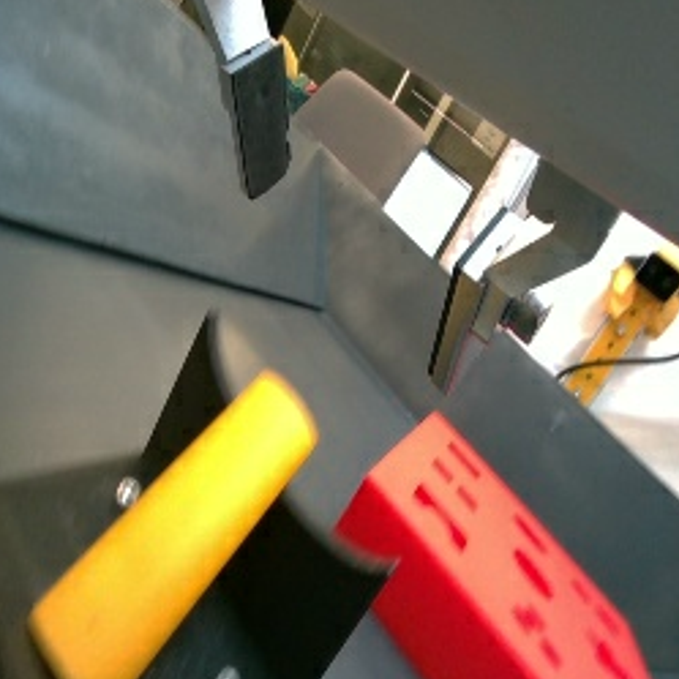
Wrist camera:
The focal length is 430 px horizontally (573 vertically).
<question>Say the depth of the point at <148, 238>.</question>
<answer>~37.0 centimetres</answer>
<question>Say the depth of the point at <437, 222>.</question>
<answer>~226.1 centimetres</answer>
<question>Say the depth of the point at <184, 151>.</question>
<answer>~41.9 centimetres</answer>
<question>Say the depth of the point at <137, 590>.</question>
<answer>~12.8 centimetres</answer>
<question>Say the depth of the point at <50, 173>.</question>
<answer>~29.9 centimetres</answer>
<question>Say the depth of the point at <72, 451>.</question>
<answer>~19.7 centimetres</answer>
